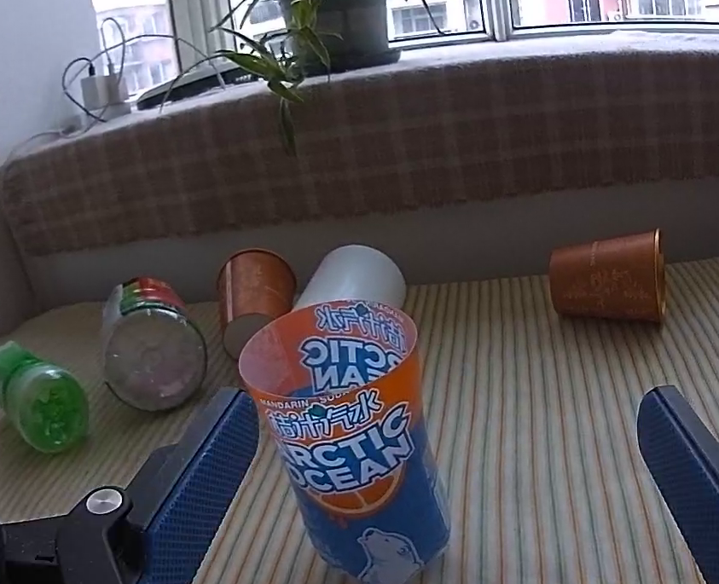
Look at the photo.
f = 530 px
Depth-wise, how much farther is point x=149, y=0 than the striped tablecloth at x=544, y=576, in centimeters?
78 centimeters
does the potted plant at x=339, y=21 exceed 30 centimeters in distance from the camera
yes
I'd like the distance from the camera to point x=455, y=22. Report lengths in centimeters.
107 centimeters
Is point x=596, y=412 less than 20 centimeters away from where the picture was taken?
no
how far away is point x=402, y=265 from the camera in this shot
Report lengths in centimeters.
52 centimeters
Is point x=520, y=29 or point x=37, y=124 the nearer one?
point x=37, y=124
